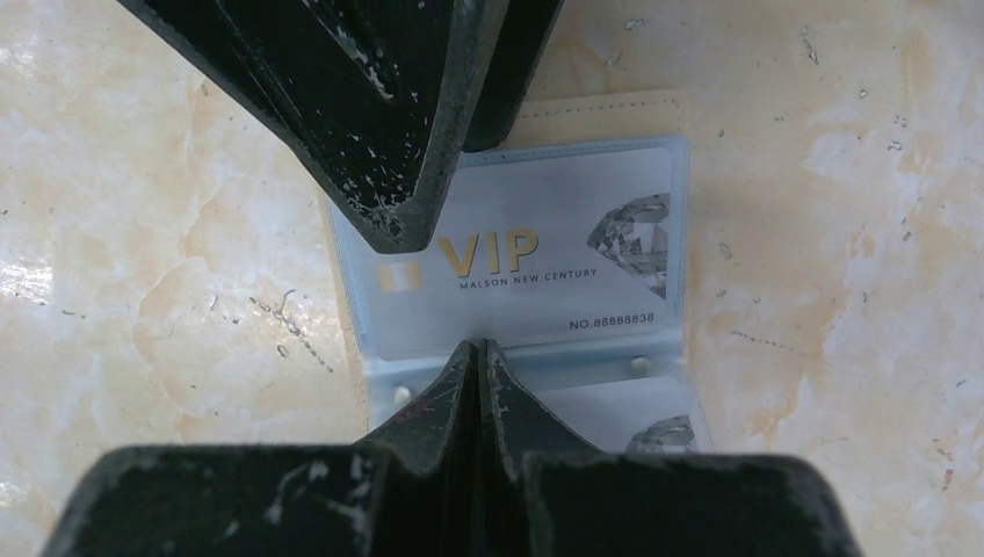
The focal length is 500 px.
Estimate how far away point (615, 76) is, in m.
0.141
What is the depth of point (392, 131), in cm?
7.5
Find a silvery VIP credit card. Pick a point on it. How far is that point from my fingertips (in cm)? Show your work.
Where the fingertips would meet: pixel (478, 351), depth ≈ 14.9 cm
Silvery VIP credit card: pixel (548, 266), depth ≈ 14.1 cm
Ahead = object depth - fingertip depth = 14.1 - 14.9 = -0.8 cm
Right of the fingertips ≈ 2.0 cm
Down from the fingertips ≈ -2.5 cm
Straight-line distance = sqrt(ahead^2 + right^2 + down^2) = sqrt((-0.8)^2 + 2.0^2 + (-2.5)^2) = 3.3 cm
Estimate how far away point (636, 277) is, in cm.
14.4
